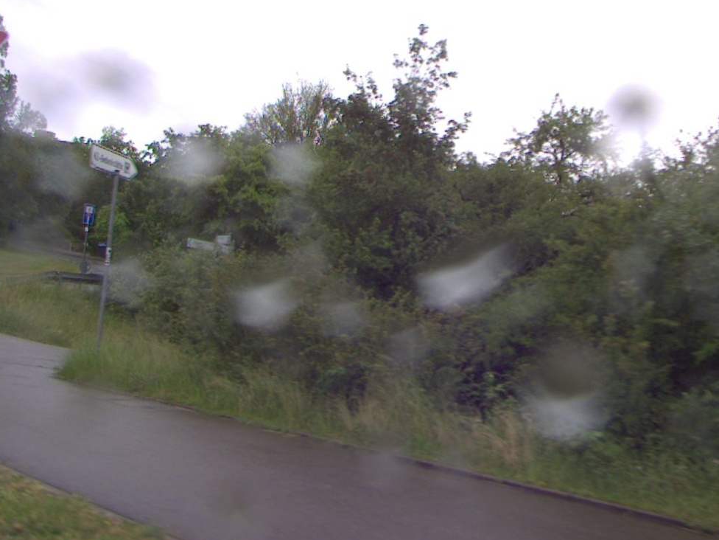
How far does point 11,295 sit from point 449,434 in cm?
1561

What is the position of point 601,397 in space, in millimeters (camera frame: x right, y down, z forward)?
(2507, 1261, 7257)

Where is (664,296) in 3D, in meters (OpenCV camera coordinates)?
(3.66, 0.30, 8.43)

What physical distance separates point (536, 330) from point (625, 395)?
3.04m

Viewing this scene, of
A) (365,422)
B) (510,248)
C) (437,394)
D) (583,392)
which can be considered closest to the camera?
(583,392)

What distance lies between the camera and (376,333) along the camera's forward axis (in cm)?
836

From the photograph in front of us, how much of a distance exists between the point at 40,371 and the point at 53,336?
8.01 metres

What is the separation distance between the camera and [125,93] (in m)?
7.24

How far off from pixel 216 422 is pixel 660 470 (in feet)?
16.9

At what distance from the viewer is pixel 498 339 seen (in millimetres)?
9932

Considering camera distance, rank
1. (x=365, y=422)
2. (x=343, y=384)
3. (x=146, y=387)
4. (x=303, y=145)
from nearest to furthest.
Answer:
1. (x=365, y=422)
2. (x=343, y=384)
3. (x=146, y=387)
4. (x=303, y=145)

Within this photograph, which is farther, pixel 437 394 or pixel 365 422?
pixel 437 394

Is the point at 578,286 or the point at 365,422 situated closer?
the point at 365,422

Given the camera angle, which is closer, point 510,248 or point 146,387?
point 146,387

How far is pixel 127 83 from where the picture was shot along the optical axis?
23.5 ft

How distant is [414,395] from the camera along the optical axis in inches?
325

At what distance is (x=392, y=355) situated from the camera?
354 inches

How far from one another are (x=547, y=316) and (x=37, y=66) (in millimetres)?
7087

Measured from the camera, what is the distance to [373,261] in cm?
1211

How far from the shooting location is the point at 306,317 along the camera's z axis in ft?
31.2

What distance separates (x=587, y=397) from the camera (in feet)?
24.3

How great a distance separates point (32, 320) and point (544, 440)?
49.4 ft

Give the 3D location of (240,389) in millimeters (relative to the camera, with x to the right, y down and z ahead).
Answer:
(-1547, 1524, 9694)
